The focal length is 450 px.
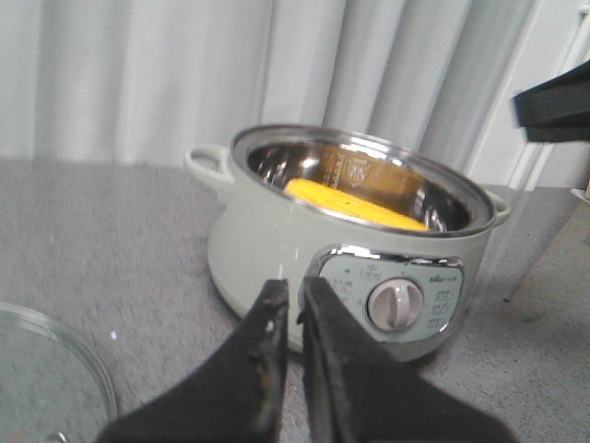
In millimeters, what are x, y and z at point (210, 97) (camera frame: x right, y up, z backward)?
(-118, 147, -632)

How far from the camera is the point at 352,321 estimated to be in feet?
0.284

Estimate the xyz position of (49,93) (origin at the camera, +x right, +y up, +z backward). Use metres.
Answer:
(-0.311, 0.138, -0.580)

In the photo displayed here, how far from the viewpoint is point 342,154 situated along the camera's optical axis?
51.1 cm

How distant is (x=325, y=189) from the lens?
469mm

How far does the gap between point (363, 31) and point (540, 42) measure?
0.363 meters

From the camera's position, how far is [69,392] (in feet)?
1.003

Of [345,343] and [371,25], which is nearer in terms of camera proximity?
[345,343]

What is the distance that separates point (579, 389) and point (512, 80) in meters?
0.597

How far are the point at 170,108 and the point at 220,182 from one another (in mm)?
316

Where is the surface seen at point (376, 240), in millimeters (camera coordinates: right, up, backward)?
(55, -25, -308)

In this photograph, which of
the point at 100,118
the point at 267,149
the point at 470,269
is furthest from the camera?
the point at 100,118

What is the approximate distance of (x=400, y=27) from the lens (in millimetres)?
731

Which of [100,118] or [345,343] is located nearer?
[345,343]

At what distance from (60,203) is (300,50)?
375 mm

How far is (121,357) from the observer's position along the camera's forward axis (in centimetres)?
34.2

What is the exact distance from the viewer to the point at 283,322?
0.096 metres

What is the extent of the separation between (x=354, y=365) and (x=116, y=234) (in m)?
0.466

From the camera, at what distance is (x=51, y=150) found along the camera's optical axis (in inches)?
24.18

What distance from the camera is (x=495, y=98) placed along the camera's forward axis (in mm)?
855

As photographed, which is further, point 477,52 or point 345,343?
point 477,52

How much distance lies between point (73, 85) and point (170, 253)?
279mm

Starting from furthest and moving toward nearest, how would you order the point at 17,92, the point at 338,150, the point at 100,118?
the point at 100,118 → the point at 17,92 → the point at 338,150
